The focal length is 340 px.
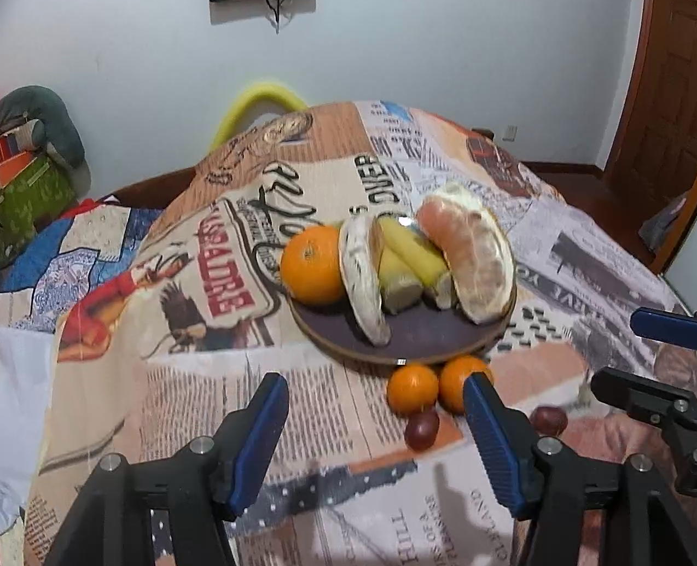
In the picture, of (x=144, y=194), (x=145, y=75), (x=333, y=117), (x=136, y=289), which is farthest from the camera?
(x=145, y=75)

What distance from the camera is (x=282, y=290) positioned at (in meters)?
0.29

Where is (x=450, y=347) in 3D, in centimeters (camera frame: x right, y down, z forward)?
(7.1, 4.5, 22.6)

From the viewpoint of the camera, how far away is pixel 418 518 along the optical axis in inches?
5.97

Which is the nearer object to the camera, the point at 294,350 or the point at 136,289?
the point at 294,350

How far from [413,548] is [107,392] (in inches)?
10.41

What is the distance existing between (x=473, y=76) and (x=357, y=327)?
1.59m

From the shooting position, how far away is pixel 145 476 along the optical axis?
0.07 metres

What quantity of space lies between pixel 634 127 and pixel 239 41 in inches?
87.11

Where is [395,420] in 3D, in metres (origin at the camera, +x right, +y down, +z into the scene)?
(0.030, 0.090, 0.206)

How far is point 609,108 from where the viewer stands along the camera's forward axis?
1.49 metres

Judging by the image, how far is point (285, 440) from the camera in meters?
0.19

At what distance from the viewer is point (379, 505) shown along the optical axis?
16.1cm

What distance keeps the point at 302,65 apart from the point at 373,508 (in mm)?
1453

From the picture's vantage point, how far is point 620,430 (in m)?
0.17

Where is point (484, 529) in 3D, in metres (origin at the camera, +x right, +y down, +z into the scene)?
(0.073, 0.139, 0.139)

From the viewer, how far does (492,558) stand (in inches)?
4.93

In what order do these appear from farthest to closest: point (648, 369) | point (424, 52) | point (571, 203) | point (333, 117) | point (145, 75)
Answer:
1. point (571, 203)
2. point (424, 52)
3. point (145, 75)
4. point (333, 117)
5. point (648, 369)

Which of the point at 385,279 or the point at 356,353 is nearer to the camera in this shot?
the point at 356,353

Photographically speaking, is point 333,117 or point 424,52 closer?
point 333,117

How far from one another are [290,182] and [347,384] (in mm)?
316

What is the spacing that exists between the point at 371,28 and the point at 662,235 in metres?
1.67

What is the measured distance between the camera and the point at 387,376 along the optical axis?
231 millimetres
